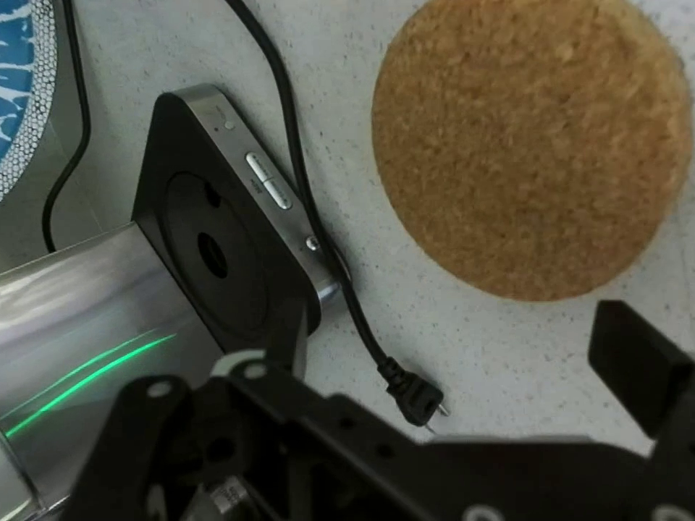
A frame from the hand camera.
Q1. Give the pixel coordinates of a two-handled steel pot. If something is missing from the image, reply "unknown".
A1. unknown

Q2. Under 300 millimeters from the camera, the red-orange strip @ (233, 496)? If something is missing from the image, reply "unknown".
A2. unknown

